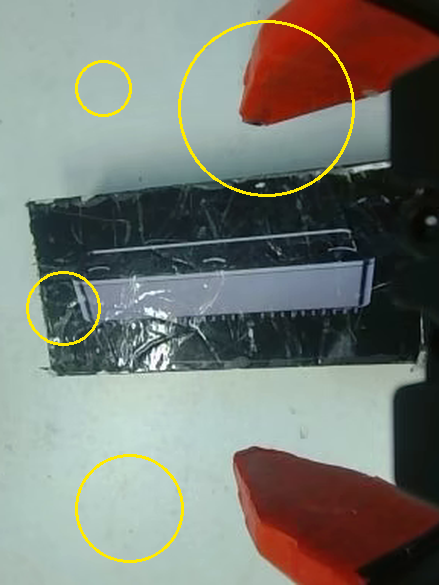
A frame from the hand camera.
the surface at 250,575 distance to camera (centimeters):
16.8
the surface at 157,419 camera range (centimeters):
17.3
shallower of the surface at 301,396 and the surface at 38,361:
surface at 301,396
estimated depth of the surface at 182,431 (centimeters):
17.1
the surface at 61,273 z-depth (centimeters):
14.9
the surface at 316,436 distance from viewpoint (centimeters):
15.5
